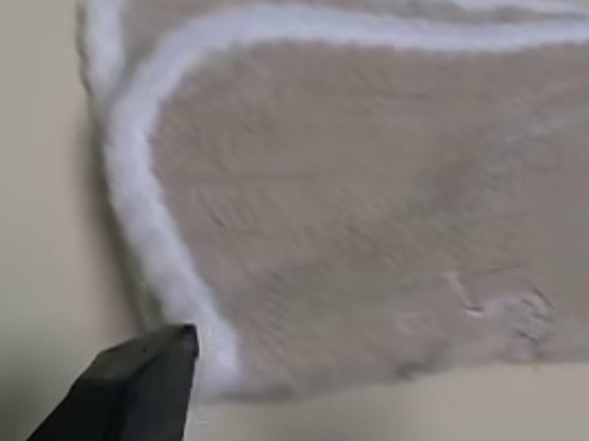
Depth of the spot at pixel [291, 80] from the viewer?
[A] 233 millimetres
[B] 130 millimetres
A
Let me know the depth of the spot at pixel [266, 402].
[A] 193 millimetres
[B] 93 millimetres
A
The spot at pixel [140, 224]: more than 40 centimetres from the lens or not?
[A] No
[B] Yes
A
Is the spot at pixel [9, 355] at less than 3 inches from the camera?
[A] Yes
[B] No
B
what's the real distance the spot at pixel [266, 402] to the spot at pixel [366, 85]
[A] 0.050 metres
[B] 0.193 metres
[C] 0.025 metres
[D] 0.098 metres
D
